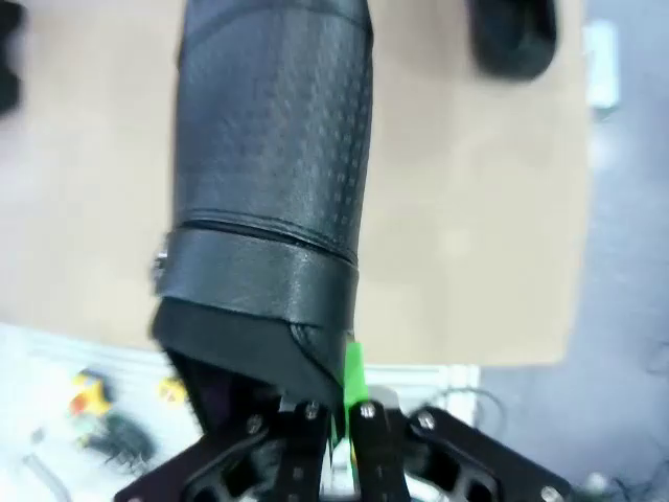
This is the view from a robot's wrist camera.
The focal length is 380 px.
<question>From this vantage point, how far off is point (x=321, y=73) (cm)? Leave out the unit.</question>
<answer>10.4</answer>
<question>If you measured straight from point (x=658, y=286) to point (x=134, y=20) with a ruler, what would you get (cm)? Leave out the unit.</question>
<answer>181.8</answer>
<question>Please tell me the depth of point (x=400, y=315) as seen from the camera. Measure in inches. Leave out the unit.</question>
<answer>15.4</answer>
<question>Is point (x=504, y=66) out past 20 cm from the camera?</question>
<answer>yes</answer>
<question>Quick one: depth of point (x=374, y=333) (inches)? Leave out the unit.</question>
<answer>15.8</answer>
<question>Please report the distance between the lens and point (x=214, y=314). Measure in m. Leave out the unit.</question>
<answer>0.096</answer>
